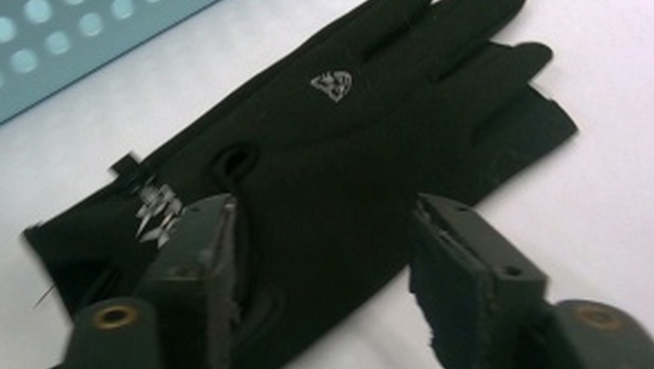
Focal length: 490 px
- How far away does point (98, 247) sit from the point where this was shot?
A. 42.1 cm
B. 13.2 cm
C. 23.6 cm
- B
- Is it point (510, 105) or point (194, 241) that's farther from the camera?
A. point (194, 241)
B. point (510, 105)
- B
- checking depth order, point (203, 21) or point (3, 190) nearer the camera?
A. point (203, 21)
B. point (3, 190)
- B
- how far apart point (3, 190) and point (510, 105)
A. 31.2 cm
B. 19.2 cm
- B
